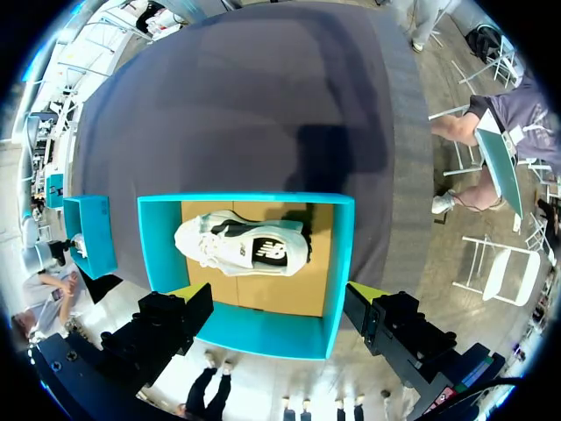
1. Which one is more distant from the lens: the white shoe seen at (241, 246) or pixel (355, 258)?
It would be pixel (355, 258).
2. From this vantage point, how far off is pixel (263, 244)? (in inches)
Depth: 13.6 in.
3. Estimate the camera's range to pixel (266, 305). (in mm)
Estimated at 411 mm.
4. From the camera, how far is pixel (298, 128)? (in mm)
349 mm or so.
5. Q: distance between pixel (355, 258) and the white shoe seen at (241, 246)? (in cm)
Estimated: 23.8 cm.
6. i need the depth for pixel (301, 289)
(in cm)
The camera is 39.2 cm from pixel (301, 289).
